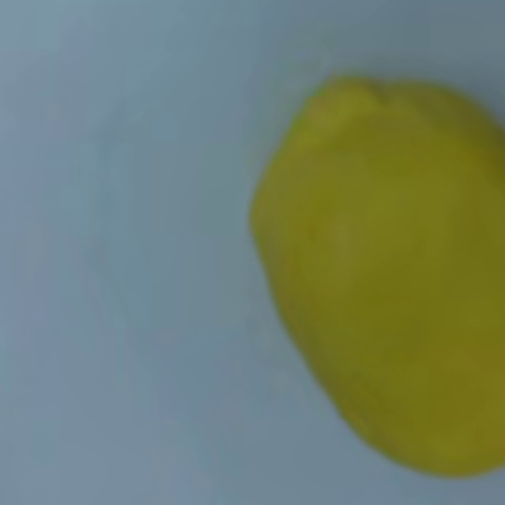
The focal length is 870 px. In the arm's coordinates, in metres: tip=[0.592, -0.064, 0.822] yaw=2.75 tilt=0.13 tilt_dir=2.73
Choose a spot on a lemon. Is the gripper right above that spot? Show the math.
Lemon: pixel (426, 283)
Spot straight below the gripper: (206, 198)
Error right in the image ≈ 0.035 m
Error up in the image ≈ 0.002 m
Image right, in the arm's axes = (cos(yaw), sin(yaw)) = (cos(2.75), sin(2.75)) = (-0.924, 0.382)
Image up, in the arm's axes = (-sin(yaw), cos(yaw)) = (-0.382, -0.924)
Move = error right × image right + error up × image up = 0.035 × (-0.924, 0.382) + 0.002 × (-0.382, -0.924) = (-0.033, 0.012) m
Target = tip + move = (0.592, -0.064) + (-0.033, 0.012) = (0.559, -0.052) m
Length of the move = √((-0.033)² + 0.012²) = 0.035 m
Lined up (within 0.02 m)? 0.035 ≥ 0.02, so no
